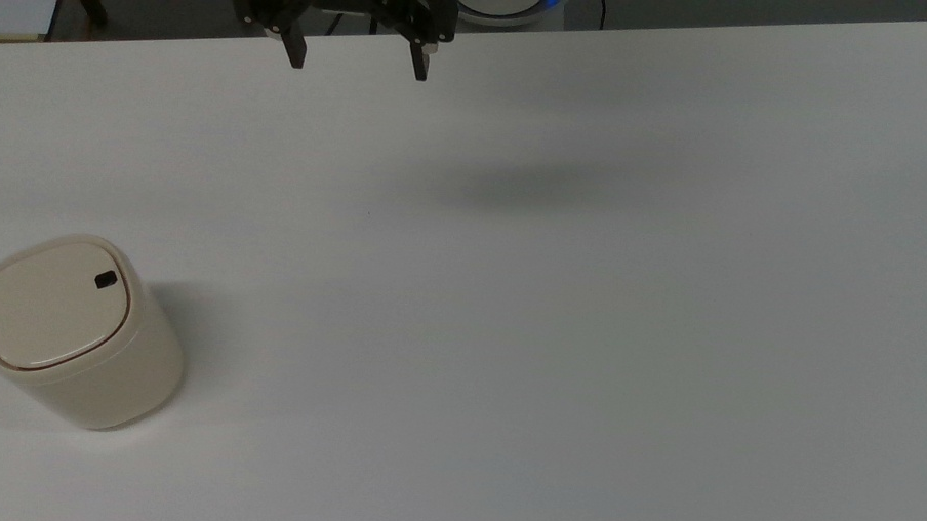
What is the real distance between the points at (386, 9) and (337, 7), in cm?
3.7
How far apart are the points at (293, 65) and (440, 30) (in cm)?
12.6
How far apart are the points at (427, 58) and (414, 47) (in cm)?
1.6
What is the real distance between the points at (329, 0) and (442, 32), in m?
0.077
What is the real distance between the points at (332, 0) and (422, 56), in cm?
7.5
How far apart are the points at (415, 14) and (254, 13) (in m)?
0.110
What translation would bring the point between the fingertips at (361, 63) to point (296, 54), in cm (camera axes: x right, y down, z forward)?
-4.4, -0.2, -1.3
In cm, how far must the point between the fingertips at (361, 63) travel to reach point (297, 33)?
4.8
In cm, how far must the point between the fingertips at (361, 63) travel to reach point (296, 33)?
4.9
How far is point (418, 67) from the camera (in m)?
0.667
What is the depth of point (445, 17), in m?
0.619
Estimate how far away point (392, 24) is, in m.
0.622
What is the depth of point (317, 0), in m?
0.617
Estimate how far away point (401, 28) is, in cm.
63.2
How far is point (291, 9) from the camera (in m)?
0.619
